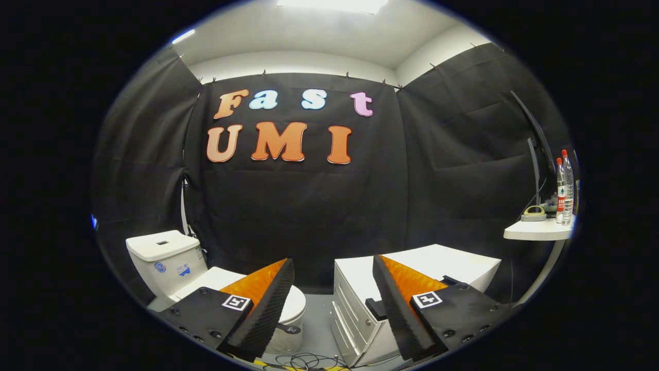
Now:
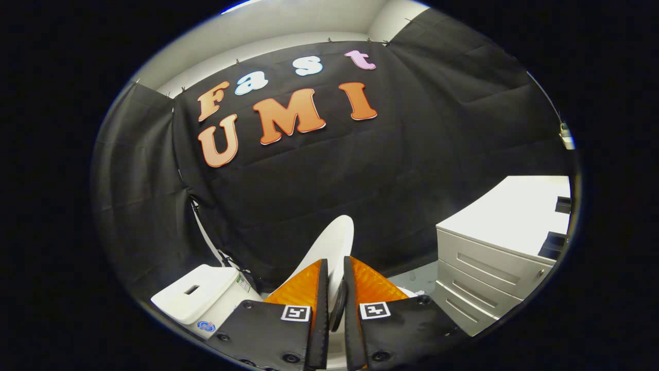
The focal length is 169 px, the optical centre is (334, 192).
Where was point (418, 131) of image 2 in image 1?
[380, 182]
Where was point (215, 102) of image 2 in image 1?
[232, 107]
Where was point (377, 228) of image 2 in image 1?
[314, 250]
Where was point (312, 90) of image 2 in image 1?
[305, 126]
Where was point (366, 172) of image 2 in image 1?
[320, 204]
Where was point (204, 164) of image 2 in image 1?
[204, 154]
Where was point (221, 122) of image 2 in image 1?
[229, 127]
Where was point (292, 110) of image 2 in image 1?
[283, 138]
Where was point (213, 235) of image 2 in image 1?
[189, 212]
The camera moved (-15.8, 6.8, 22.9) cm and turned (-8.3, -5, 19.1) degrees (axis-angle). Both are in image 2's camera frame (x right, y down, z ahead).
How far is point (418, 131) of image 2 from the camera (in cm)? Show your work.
Match in image 1: (380, 182)
Lens distortion: too large to triangulate
Depth by eye: about 88.1 cm
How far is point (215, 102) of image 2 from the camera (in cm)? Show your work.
Match in image 1: (232, 107)
Lens distortion: too large to triangulate
Depth by eye: about 78.1 cm
